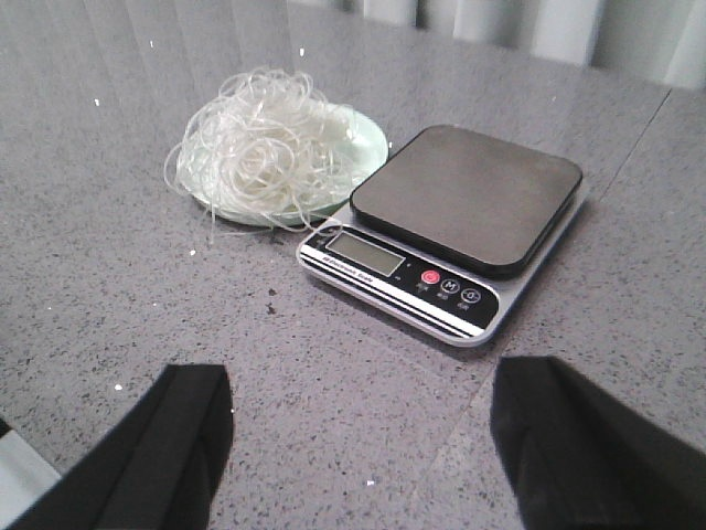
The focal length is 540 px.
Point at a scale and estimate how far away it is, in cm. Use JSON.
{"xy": [442, 237], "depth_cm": 37.7}
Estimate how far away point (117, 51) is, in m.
0.74
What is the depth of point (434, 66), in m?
0.68
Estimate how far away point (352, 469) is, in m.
0.29
